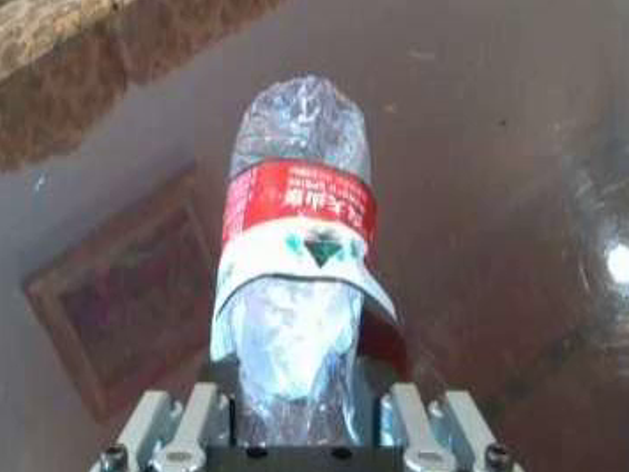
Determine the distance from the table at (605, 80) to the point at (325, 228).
My estimate is 21.2 cm.
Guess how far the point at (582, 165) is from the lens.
Roughly 30.9 cm.
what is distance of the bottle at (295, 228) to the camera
Close to 22.7 cm.
